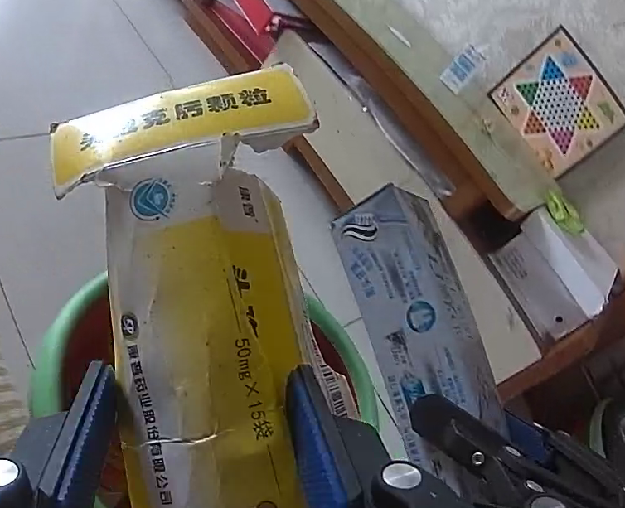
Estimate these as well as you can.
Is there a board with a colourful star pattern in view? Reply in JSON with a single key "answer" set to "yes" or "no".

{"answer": "yes"}

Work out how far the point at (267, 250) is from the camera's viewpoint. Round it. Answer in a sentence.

The distance between the camera and the point at (267, 250) comes out to 12cm.

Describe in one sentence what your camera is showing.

Gripper jaws are around a torn yellow and white medicine box above a green-rimmed bin, with a silvery-blue box beside it and a table holding a star-patterned game board in the background.

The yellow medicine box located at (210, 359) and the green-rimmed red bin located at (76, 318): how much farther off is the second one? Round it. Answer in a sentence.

The extra depth of the green-rimmed red bin located at (76, 318) over the yellow medicine box located at (210, 359) is 18cm.

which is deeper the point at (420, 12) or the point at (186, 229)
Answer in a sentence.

Of the point at (420, 12) and the point at (186, 229), the camera is farther from the point at (420, 12).

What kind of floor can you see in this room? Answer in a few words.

Light-coloured tile floor

